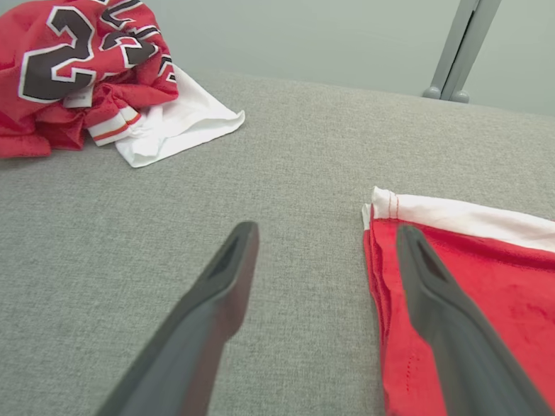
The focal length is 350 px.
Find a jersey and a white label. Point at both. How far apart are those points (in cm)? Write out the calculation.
Jersey: pixel (72, 49), depth ~ 23.8 cm
White label: pixel (79, 98), depth ~ 25.0 cm
Difference across the image ~ 3.2 cm
Depth difference = 25.0 - 23.8 = 1.2 cm
Straight-line distance = sqrt(difference across the image**2 + depth difference**2) = sqrt(3.2**2 + 1.2**2) = 3.4 cm
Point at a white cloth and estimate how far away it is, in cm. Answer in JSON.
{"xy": [183, 123], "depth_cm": 29.6}
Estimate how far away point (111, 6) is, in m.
0.264
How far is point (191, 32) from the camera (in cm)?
69.0
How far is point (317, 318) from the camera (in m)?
0.197
